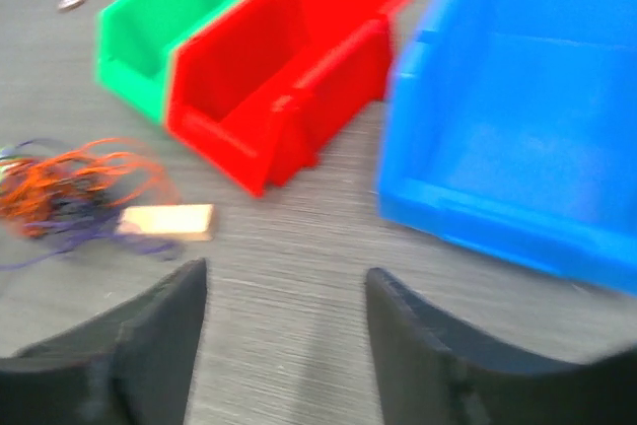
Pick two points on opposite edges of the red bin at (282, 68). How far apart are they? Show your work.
Actual size ≈ 12.8 cm
Edges: (234, 7), (348, 121)
Size in pixels = √((348 - 234)² + (121 - 7)²) = 161 px
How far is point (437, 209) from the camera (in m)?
0.246
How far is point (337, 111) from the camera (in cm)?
33.7
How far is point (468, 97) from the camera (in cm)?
34.8
